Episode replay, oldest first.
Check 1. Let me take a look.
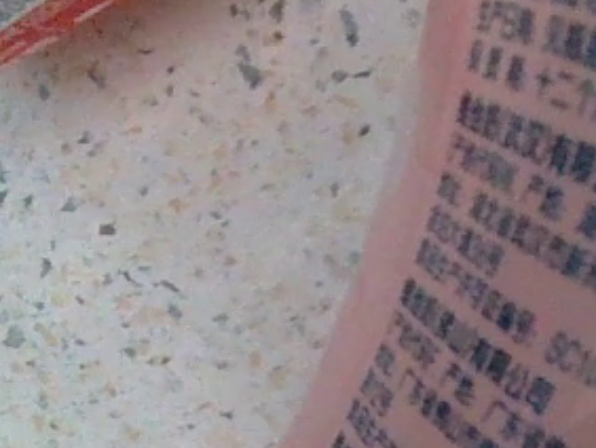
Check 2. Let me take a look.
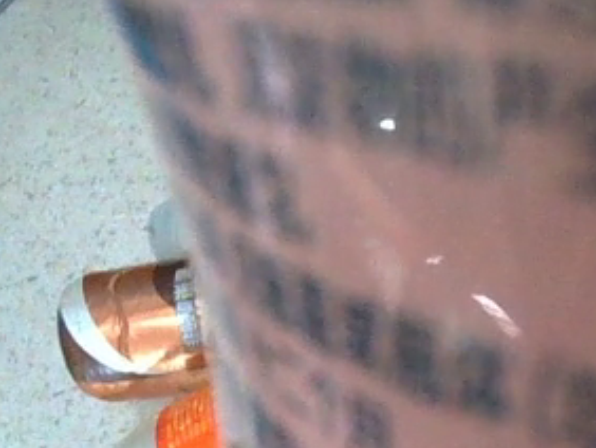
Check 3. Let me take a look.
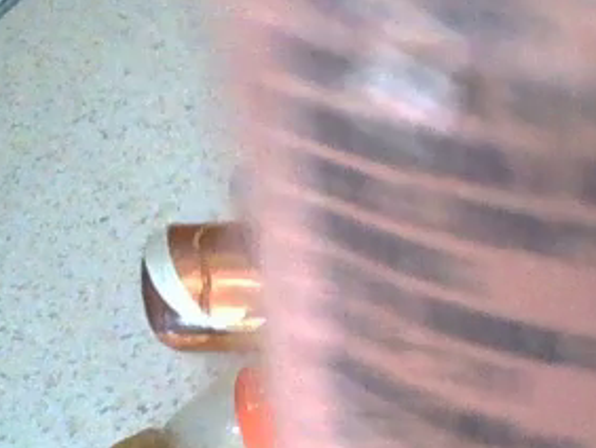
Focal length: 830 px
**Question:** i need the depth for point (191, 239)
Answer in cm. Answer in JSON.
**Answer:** {"answer_cm": 36.6}

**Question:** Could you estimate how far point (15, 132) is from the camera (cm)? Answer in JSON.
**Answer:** {"answer_cm": 55.4}

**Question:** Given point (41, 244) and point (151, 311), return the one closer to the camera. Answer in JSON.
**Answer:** {"answer": "point (151, 311)"}

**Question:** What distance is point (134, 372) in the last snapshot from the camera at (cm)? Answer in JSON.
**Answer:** {"answer_cm": 42.5}

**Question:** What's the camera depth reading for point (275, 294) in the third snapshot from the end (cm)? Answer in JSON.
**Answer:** {"answer_cm": 12.6}

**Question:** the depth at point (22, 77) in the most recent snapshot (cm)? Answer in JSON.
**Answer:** {"answer_cm": 57.8}

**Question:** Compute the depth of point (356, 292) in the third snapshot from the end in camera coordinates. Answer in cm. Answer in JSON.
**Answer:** {"answer_cm": 11.8}

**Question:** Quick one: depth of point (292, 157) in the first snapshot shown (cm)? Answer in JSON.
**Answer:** {"answer_cm": 12.3}

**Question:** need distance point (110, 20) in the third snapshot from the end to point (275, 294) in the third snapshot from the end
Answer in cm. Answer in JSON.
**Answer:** {"answer_cm": 4.7}

